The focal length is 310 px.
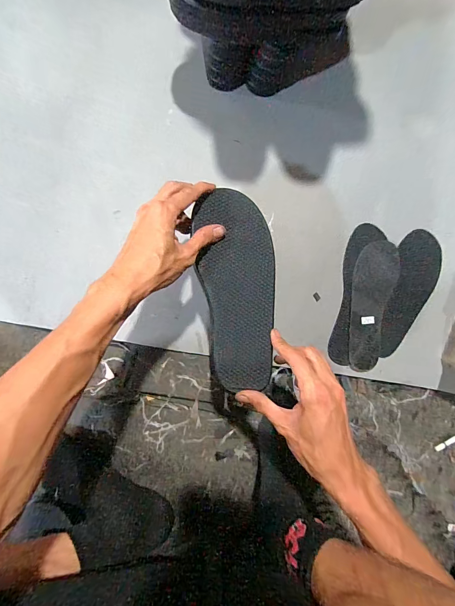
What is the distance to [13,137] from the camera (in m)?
0.530

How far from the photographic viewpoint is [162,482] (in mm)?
519

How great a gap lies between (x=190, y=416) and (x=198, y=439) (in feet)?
0.137

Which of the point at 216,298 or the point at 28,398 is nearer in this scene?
the point at 28,398

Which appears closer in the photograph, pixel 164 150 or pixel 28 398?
pixel 28 398

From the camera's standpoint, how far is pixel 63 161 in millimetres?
536

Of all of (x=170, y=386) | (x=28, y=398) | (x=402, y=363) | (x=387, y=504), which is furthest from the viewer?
(x=402, y=363)

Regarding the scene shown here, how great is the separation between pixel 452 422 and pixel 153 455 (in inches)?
21.06

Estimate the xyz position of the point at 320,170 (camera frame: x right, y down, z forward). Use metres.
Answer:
(0.163, -0.233, 0.545)

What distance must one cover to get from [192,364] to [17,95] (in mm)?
556

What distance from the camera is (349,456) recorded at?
1.083 feet

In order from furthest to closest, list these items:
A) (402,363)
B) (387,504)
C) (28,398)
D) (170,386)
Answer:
(402,363), (170,386), (387,504), (28,398)

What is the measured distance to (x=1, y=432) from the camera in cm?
24.4

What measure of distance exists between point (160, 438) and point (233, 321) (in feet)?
0.863

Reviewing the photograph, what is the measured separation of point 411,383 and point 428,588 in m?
0.389

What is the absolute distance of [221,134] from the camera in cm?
54.3

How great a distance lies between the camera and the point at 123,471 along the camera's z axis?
507mm

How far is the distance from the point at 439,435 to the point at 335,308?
303mm

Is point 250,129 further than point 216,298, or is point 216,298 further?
point 250,129

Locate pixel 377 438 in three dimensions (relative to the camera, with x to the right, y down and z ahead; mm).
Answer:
(265, 239, 548)

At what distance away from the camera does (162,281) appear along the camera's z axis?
33.7cm

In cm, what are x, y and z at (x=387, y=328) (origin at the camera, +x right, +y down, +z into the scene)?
(28.1, 4.4, 54.5)

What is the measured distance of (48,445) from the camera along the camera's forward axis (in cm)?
27.3
